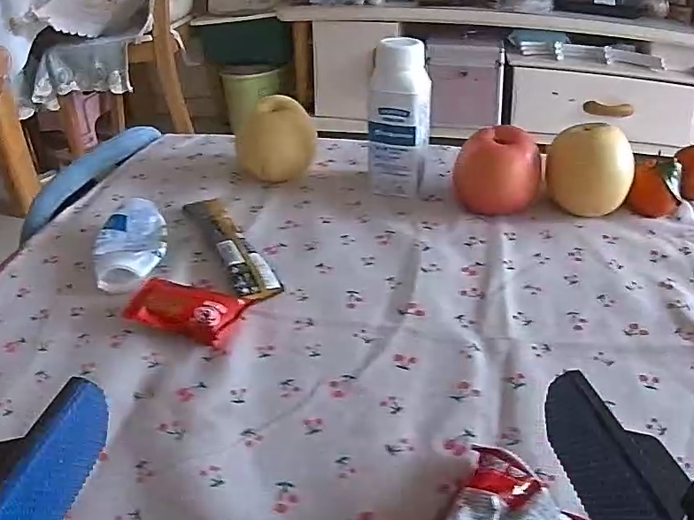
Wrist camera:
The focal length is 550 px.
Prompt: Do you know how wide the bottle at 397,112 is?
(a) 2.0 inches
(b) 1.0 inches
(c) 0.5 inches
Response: (a)

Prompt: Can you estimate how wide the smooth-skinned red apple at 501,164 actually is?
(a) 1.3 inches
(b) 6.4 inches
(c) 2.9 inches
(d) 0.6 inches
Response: (c)

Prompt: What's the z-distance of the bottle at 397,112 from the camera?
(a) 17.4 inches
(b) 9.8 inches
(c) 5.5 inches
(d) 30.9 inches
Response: (a)

